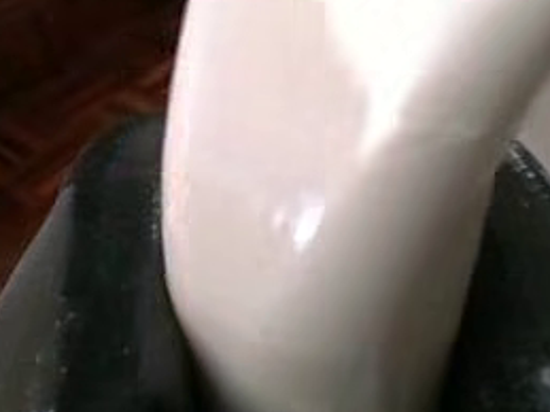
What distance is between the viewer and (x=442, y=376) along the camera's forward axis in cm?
6.6

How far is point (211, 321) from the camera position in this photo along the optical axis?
0.062 metres

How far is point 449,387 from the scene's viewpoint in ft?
0.219

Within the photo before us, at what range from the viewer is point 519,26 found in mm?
74
